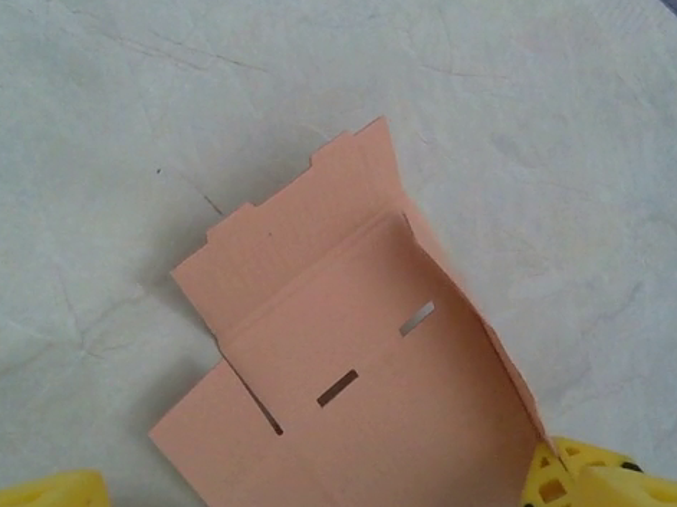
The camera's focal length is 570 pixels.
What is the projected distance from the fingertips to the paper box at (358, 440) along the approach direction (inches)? 4.8 in in the pointing direction.
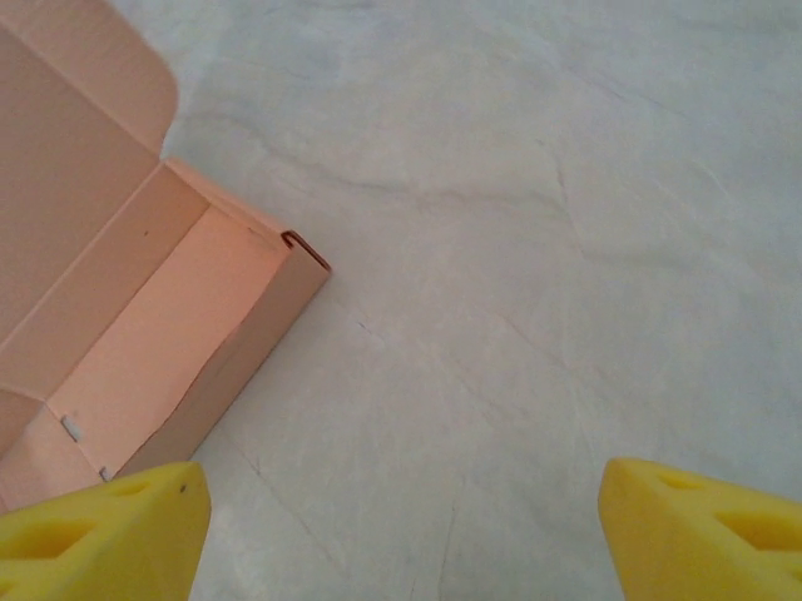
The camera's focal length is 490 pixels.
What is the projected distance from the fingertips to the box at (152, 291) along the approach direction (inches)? 7.3 in in the pointing direction.
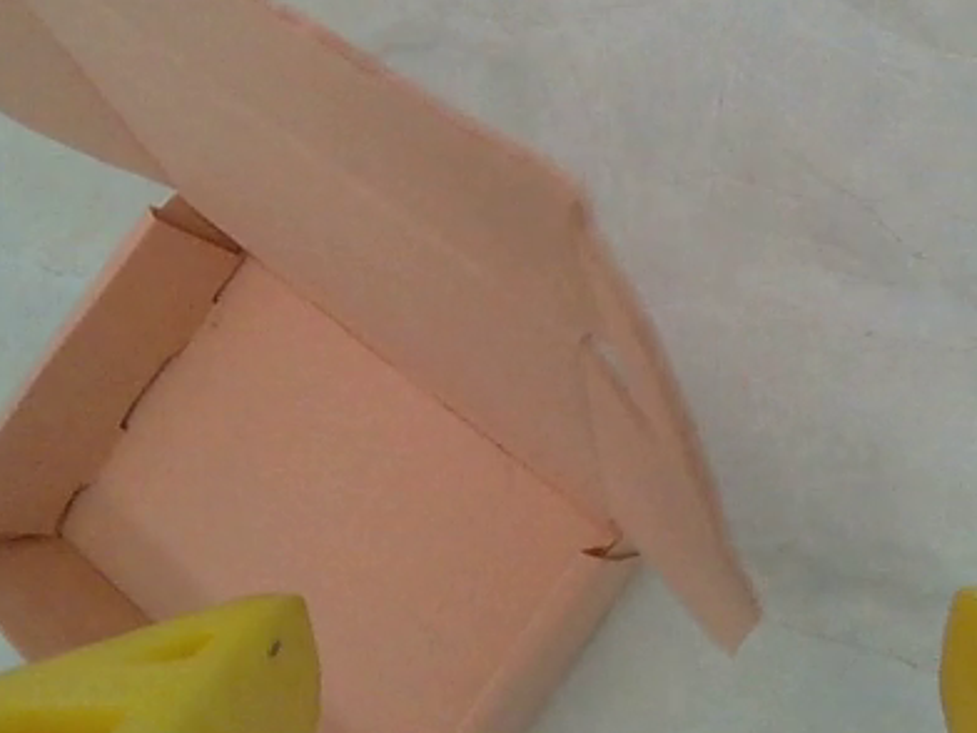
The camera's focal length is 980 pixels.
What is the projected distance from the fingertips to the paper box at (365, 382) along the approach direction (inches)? 6.5 in in the pointing direction.
